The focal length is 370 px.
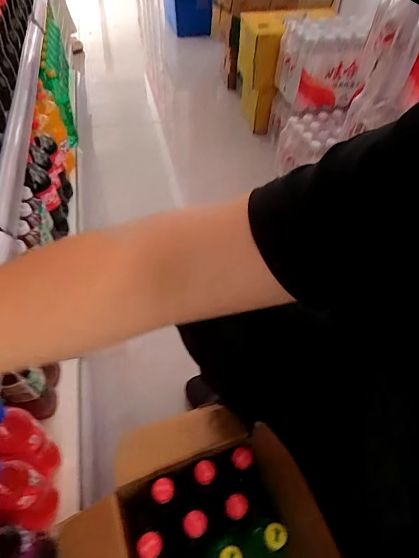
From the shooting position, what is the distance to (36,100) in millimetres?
973

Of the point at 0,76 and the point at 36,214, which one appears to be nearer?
the point at 0,76

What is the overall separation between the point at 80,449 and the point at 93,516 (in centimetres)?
26.6

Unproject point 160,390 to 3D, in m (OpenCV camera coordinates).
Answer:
(-0.113, 0.258, 0.861)

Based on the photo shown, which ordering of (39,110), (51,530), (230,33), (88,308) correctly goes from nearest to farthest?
(88,308) < (51,530) < (39,110) < (230,33)

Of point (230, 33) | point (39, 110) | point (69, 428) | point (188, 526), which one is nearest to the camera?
point (188, 526)

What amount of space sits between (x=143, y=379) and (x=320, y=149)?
2.913 ft

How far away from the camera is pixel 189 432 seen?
66.2 cm

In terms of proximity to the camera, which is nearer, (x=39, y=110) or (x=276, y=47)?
(x=39, y=110)

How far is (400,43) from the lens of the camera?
31.78 inches

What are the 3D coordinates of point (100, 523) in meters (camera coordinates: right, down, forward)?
(-0.160, 0.358, 0.543)

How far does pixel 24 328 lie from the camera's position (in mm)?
288

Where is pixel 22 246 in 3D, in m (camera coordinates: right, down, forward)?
(-0.366, -0.064, 0.728)

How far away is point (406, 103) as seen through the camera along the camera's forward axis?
0.852m

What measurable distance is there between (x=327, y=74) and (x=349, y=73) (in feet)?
0.319

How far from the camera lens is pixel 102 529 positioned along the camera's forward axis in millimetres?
539

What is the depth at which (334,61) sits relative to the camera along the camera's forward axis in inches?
46.64

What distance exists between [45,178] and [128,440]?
2.142ft

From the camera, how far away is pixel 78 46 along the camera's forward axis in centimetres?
205.0

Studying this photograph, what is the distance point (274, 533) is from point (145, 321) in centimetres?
39.0

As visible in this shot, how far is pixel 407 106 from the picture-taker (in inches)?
33.95

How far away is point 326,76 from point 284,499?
4.007 ft

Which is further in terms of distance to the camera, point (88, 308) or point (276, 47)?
point (276, 47)
